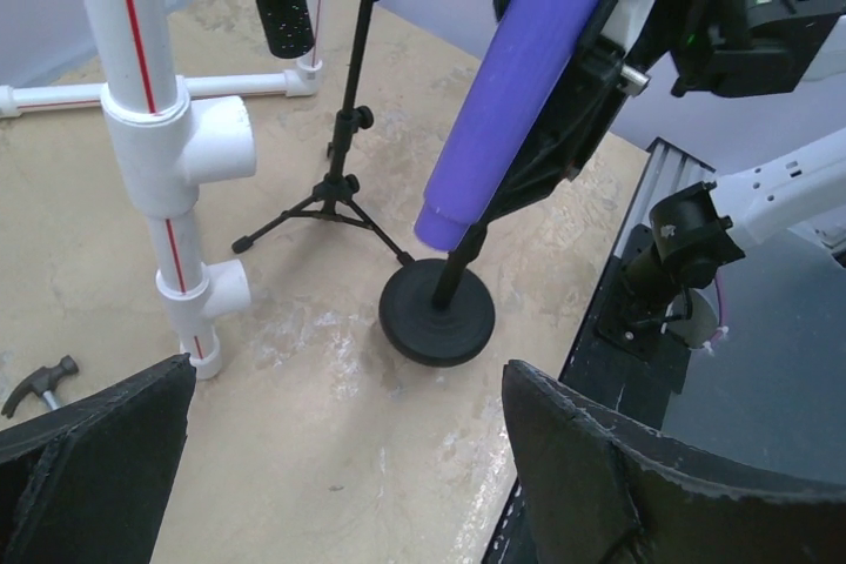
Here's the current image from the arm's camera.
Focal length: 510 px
Q1. Relative to the thin tripod seen at (335, 190), is the gripper positioned on the left or the right in this image?
A1. Right

Q2. Up or down in the image: which way must the thin tripod seen at (335, 190) move to reach the hammer seen at (40, 382)?
A2. Down

Q3. Getting the hammer seen at (40, 382) to the thin tripod seen at (335, 190) means moving it which way on screen, right or left?
A3. Right

Q4. Is 0.24 m forward too short, in the sense that the gripper's fingertips would stop short of the hammer seen at (40, 382)? True or false?
A4. False

